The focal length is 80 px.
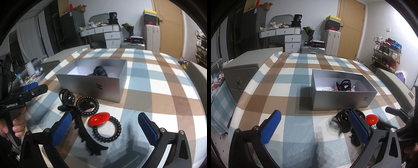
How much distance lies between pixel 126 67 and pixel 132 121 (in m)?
0.13

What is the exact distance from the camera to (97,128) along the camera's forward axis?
13.0cm

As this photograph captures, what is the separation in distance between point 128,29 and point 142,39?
0.59 meters

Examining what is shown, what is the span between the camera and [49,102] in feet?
0.68

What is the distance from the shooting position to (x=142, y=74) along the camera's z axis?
0.24 metres

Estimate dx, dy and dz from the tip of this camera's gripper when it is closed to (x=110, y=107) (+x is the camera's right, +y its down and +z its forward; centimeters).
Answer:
(1.0, 0.2, 3.9)

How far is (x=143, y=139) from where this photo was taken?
0.10m

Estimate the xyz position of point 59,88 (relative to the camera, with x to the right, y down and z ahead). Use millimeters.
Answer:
(-164, -5, 253)

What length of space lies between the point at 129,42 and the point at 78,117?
5.088 ft

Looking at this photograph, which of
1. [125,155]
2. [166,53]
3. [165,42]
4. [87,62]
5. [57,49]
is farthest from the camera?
[57,49]

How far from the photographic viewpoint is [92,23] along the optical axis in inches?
53.74

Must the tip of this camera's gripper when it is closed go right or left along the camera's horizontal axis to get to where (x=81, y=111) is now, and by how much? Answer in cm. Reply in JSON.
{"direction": "left", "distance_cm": 4.9}

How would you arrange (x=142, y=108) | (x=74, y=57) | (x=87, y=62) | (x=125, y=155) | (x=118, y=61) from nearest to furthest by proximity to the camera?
(x=125, y=155), (x=142, y=108), (x=118, y=61), (x=87, y=62), (x=74, y=57)

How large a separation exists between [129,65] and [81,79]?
0.705 ft

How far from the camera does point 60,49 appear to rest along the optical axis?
80.78 inches

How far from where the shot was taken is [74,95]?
0.700ft

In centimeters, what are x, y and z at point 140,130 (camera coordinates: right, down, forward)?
(6.2, 7.2, 12.0)

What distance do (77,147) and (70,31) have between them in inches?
89.80

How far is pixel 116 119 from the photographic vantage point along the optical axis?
0.451 feet

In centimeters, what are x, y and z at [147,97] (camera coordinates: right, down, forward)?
(9.9, 1.9, 17.2)

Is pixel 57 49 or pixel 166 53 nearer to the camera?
pixel 166 53

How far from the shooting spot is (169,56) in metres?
0.38

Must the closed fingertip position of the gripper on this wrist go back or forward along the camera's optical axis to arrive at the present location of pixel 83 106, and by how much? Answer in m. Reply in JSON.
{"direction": "forward", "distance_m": 0.039}

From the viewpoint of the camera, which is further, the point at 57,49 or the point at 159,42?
the point at 57,49

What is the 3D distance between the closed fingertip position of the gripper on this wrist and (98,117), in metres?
0.02

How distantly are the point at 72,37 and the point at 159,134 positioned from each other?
7.491ft

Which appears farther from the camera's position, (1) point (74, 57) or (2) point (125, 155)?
(1) point (74, 57)
